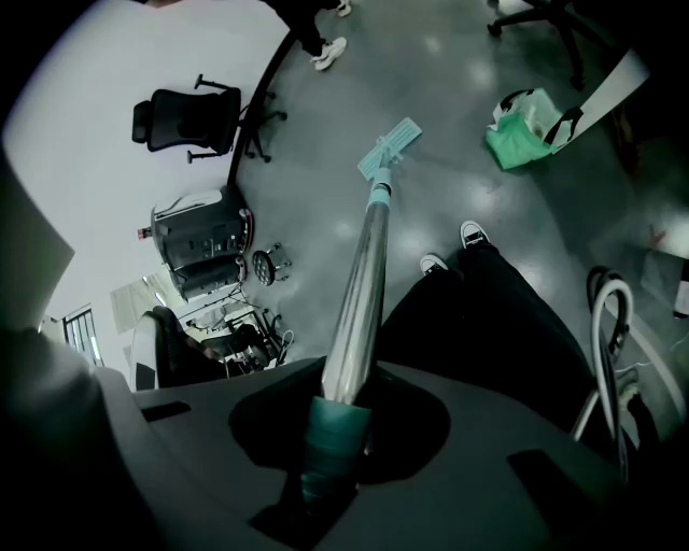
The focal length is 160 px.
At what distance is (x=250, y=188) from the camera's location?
1.558 meters

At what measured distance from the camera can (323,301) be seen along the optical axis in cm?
136.8

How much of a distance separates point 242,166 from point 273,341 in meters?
2.375

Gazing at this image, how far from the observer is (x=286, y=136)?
1.028 m

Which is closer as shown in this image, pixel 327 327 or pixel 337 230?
pixel 337 230

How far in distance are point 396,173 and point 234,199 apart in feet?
6.124

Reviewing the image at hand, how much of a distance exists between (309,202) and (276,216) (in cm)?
48.7

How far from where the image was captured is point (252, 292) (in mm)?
2456

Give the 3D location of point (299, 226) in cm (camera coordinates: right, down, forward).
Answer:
(-35.7, -40.1, 125.1)

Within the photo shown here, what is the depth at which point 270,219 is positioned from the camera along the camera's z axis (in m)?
1.471

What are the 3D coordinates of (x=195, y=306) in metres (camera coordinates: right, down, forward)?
(-2.230, 0.447, 1.913)

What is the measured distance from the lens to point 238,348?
72.28 inches

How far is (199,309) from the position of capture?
195.0cm

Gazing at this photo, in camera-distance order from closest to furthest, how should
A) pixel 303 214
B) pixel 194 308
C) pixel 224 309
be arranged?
pixel 303 214 → pixel 194 308 → pixel 224 309

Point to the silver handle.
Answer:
(361, 292)

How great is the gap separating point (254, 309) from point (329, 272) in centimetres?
218.7

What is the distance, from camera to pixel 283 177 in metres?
1.185

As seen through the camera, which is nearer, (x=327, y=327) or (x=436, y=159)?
(x=436, y=159)
